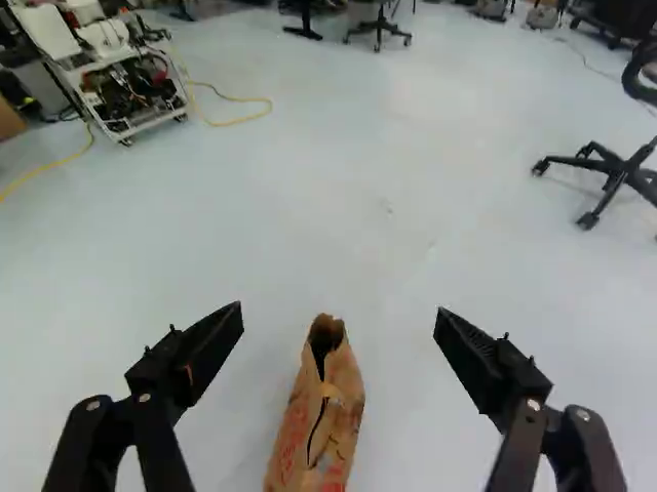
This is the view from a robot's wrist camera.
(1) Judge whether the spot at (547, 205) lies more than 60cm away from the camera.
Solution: yes
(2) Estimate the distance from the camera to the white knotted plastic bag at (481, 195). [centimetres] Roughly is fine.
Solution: no white knotted plastic bag visible
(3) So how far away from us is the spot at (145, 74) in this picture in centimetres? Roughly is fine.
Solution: 127
